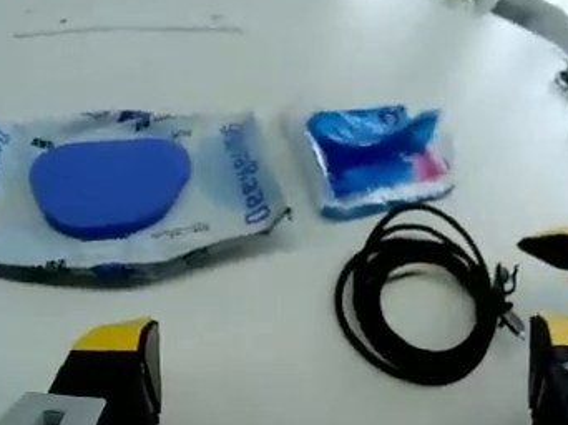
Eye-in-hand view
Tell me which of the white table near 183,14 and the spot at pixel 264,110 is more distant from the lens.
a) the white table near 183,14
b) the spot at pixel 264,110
a
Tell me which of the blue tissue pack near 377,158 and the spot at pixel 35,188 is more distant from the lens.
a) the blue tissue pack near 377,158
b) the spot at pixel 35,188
a
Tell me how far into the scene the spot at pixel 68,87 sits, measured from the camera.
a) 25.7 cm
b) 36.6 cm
a
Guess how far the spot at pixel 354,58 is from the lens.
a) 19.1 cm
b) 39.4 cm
b
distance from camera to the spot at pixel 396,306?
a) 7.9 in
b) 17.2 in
a
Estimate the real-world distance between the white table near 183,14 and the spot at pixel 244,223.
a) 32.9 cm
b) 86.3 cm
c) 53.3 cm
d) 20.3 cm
a
